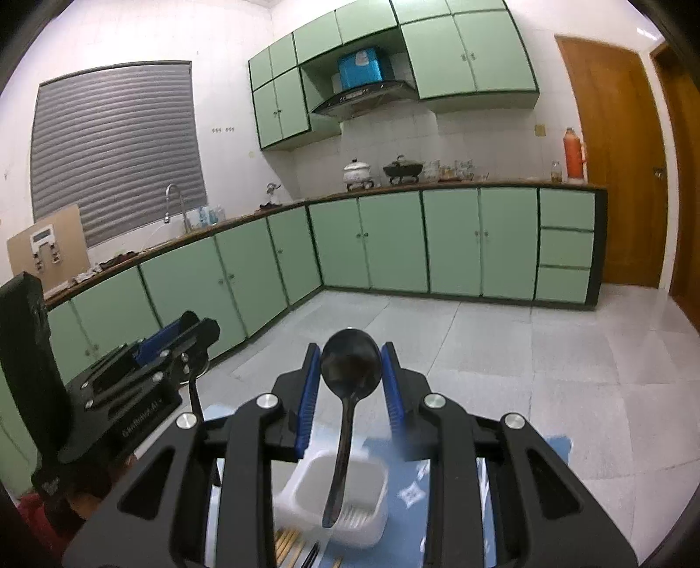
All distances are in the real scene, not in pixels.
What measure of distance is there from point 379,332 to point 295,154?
206.0 centimetres

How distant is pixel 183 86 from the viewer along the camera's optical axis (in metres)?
1.411

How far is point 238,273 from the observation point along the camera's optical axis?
60.93 inches

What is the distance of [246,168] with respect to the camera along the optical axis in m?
2.118

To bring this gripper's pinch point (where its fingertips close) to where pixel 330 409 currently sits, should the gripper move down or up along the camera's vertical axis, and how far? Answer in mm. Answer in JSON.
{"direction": "down", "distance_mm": 483}

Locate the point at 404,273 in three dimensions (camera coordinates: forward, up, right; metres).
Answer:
(1.849, 0.089, 0.370)

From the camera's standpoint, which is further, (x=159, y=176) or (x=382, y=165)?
(x=382, y=165)

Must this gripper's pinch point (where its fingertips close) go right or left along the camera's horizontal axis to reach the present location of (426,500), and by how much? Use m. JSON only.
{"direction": "right", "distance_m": 0.088}

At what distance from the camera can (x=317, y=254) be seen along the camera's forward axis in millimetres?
2196

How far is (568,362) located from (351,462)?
128.0cm

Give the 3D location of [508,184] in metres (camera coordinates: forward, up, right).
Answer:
(1.238, 0.570, 0.879)

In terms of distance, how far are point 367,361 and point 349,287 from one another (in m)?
2.060

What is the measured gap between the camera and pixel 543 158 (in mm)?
1416

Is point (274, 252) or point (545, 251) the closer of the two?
point (545, 251)

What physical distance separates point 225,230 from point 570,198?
1.998 metres

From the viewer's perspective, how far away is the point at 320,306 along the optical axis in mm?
2038

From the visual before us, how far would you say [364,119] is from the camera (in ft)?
6.640

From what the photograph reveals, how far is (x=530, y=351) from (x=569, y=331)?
1.104 feet

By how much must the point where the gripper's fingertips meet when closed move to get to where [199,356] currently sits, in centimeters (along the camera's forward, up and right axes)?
(2.9, -1.2, -10.5)

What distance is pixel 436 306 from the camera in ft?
5.607

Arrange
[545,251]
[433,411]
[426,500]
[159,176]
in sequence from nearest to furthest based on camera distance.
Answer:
[433,411]
[426,500]
[545,251]
[159,176]

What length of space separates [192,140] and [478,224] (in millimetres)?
2178

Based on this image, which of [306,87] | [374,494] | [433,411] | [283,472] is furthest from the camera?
[306,87]

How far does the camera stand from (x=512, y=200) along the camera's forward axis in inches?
49.61

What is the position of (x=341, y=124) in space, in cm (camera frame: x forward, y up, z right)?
(214.6, 148.6, -9.1)

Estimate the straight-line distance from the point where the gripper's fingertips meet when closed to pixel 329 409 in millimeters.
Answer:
1043

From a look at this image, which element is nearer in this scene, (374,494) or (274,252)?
(374,494)
